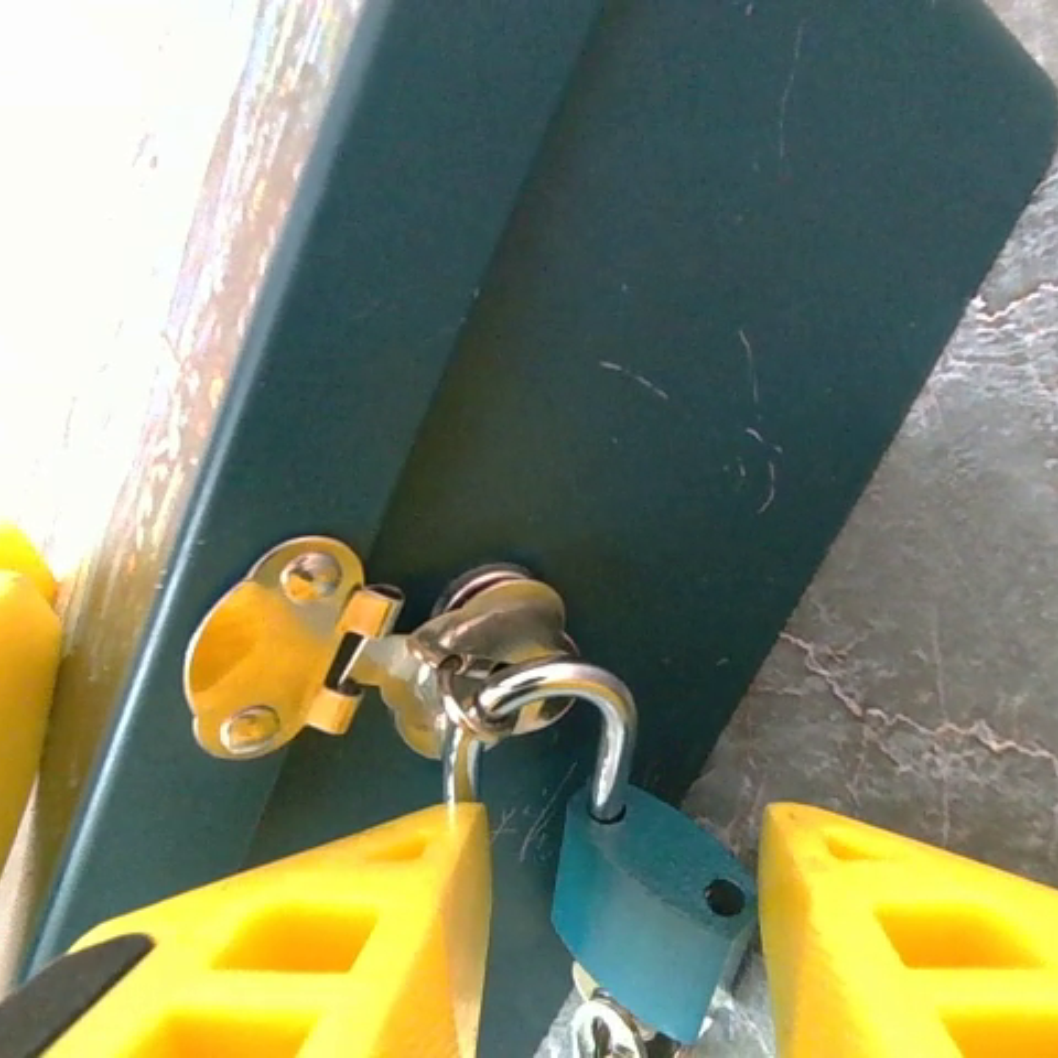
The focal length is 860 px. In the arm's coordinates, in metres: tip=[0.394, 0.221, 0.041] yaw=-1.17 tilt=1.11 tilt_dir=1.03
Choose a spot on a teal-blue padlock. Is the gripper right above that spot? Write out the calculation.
Teal-blue padlock: at (649, 902)
Where the gripper would land: (658, 845)
Error right in the image ≈ -0.006 m
Error up in the image ≈ -0.006 m
Image right, in the arm's axes = (cos(yaw), sin(yaw)) = (cos(-1.17), sin(-1.17)) = (0.390, -0.921)
Image up, in the arm's axes = (-sin(yaw), cos(yaw)) = (0.921, 0.390)
Move = error right × image right + error up × image up = -0.006 × (0.390, -0.921) + (-0.006) × (0.921, 0.390) = (-0.008, 0.003) m
Goal = tip + move = (0.394, 0.221) + (-0.008, 0.003) = (0.386, 0.224) m
Distance to move = √((-0.008)² + 0.003²) = 0.009 m
Lined up (within 0.02 m)? 0.009 < 0.02, so yes
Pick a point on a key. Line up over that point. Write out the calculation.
Key: at (607, 1028)
Where the gripper would land: (658, 845)
Error right in the image ≈ -0.032 m
Error up in the image ≈ -0.024 m
Image right, in the arm's axes = (cos(yaw), sin(yaw)) = (cos(-1.17), sin(-1.17)) = (0.390, -0.921)
Image up, in the arm's axes = (-sin(yaw), cos(yaw)) = (0.921, 0.390)
Move = error right × image right + error up × image up = -0.032 × (0.390, -0.921) + (-0.024) × (0.921, 0.390) = (-0.035, 0.020) m
Goal = tip + move = (0.394, 0.221) + (-0.035, 0.020) = (0.359, 0.241) m
Distance to move = √((-0.035)² + 0.020²) = 0.040 m
Already lined up (within 0.02 m)? 0.040 ≥ 0.02, so no
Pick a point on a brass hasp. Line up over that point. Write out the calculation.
Brass hasp: at (274, 640)
Where the gripper would land: (658, 845)
Error right in the image ≈ 0.000 m
Error up in the image ≈ 0.017 m
Image right, in the arm's axes = (cos(yaw), sin(yaw)) = (cos(-1.17), sin(-1.17)) = (0.390, -0.921)
Image up, in the arm's axes = (-sin(yaw), cos(yaw)) = (0.921, 0.390)
Move = error right × image right + error up × image up = 0.000 × (0.390, -0.921) + 0.017 × (0.921, 0.390) = (0.016, 0.007) m
Goal = tip + move = (0.394, 0.221) + (0.016, 0.007) = (0.410, 0.228) m
Distance to move = √(0.016² + 0.007²) = 0.017 m
Already lined up (within 0.02 m)? 0.017 < 0.02, so yes
